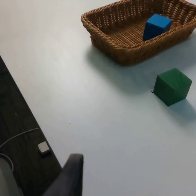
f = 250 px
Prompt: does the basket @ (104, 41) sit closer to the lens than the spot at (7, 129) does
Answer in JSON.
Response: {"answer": true}

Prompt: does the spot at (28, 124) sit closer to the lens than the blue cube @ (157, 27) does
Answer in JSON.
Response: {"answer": false}

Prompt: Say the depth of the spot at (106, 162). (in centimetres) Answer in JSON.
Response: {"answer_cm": 43}

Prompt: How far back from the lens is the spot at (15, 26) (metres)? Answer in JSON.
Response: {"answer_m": 0.72}

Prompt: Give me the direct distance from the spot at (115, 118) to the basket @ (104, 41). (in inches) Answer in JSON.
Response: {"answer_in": 7}

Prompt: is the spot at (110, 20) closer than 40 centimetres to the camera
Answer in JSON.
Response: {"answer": false}

